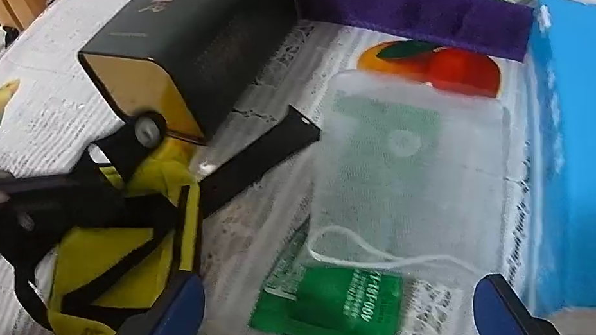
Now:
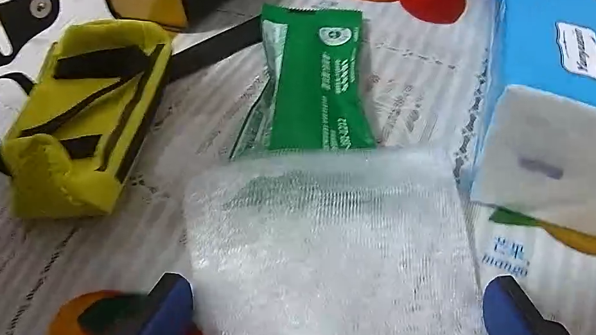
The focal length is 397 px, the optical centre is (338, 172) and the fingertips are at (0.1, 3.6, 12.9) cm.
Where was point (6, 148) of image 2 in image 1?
[54, 320]
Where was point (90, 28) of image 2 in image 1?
[108, 174]
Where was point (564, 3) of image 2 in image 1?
out of view
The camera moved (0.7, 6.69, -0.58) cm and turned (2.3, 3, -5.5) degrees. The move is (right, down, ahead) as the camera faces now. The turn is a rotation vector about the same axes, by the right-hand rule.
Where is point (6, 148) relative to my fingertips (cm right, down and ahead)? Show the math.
In image 1: (54, 320)
Lens distortion: too large to triangulate
Depth ≈ 12.0 cm
Right of the camera ≈ -13.7 cm
Down from the camera ≈ -1.0 cm
Offset = (right, down, depth) - fingertips = (-13.7, -1.0, 12.0) - (0.1, 3.6, 12.9) = (-13.8, -4.6, -0.9) cm
Between the fingers? no
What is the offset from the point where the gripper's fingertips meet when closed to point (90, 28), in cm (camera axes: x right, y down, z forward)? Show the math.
In image 1: (108, 174)
Lens distortion: too large to triangulate
Depth ≈ 15.7 cm
Right of the camera ≈ -12.1 cm
Down from the camera ≈ -7.0 cm
Offset = (right, down, depth) - fingertips = (-12.1, -7.0, 15.7) - (0.1, 3.6, 12.9) = (-12.2, -10.6, 2.8) cm
Between the fingers? no
